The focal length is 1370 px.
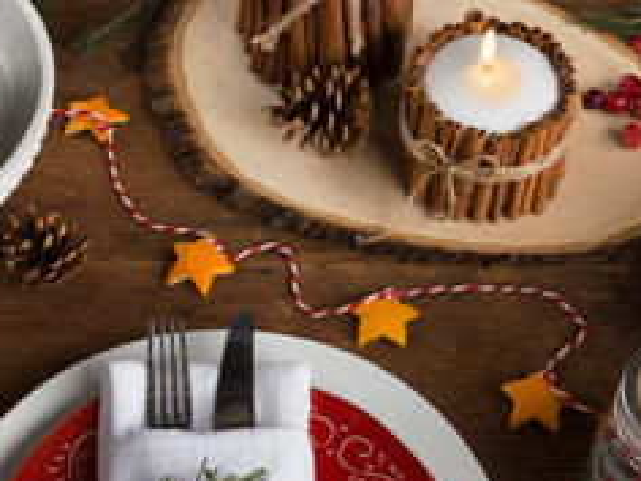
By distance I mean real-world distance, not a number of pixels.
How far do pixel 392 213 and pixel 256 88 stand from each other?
17 centimetres

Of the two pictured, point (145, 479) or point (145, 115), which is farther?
point (145, 115)

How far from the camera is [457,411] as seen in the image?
3.28ft

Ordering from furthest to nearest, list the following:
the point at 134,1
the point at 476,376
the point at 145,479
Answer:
the point at 134,1 → the point at 476,376 → the point at 145,479

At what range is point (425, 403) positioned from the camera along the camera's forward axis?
37.4 inches

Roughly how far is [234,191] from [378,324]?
17 centimetres

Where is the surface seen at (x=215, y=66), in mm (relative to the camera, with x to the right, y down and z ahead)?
(-90, -149, 1176)

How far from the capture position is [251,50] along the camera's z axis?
1161 mm

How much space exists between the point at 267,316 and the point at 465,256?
16 centimetres

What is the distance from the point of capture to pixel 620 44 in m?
1.21

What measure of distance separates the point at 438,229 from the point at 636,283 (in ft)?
0.52

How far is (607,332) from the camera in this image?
1046 millimetres

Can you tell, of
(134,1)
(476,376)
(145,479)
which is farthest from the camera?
(134,1)

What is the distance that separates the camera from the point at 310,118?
1107 mm

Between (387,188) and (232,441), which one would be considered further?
(387,188)

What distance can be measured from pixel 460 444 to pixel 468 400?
8cm

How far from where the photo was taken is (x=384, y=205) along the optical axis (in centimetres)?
111

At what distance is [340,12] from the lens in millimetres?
1099

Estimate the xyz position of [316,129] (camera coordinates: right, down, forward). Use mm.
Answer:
(-4, -90, 1113)

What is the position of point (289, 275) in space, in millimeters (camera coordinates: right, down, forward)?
(-25, 28, 1066)

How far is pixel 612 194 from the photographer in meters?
1.12

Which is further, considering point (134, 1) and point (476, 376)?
point (134, 1)

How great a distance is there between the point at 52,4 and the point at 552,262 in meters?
0.50
